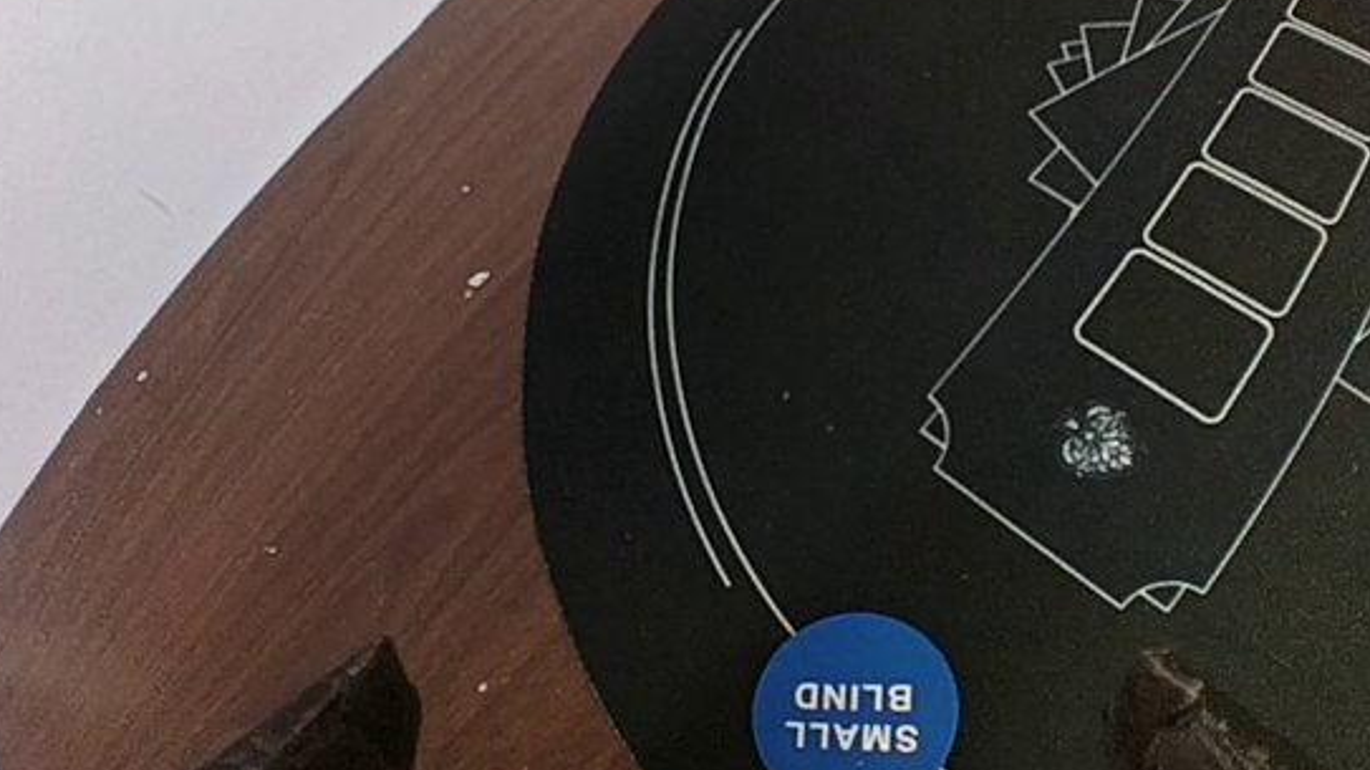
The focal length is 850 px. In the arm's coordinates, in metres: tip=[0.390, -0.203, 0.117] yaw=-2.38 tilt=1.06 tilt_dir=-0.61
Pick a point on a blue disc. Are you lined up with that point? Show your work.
Blue disc: at (856, 710)
Going straight down, the gripper lands at: (907, 742)
Gap right in the image ≈ -0.012 m
Gap up in the image ≈ 0.008 m
Image right, in the arm's axes = (cos(yaw), sin(yaw)) = (cos(-2.38), sin(-2.38)) = (-0.724, -0.690)
Image up, in the arm's axes = (-sin(yaw), cos(yaw)) = (0.690, -0.724)
Move = gap right × image right + gap up × image up = -0.012 × (-0.724, -0.690) + 0.008 × (0.690, -0.724) = (0.014, 0.002) m
New position = tip + move = (0.390, -0.203) + (0.014, 0.002) = (0.404, -0.201) m
Distance to move = √(0.014² + 0.002²) = 0.014 m
Lined up (within 0.02 m)? 0.014 < 0.02, so yes
